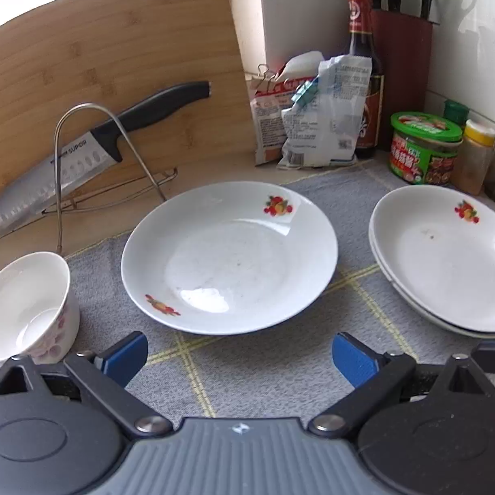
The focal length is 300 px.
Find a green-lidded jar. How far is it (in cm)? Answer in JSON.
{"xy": [424, 154], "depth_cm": 31.0}
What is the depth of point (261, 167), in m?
0.401
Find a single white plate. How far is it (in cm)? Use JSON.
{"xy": [230, 257], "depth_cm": 27.5}
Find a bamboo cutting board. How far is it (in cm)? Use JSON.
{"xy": [102, 93], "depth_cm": 26.2}
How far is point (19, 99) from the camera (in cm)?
23.3
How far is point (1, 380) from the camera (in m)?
0.066
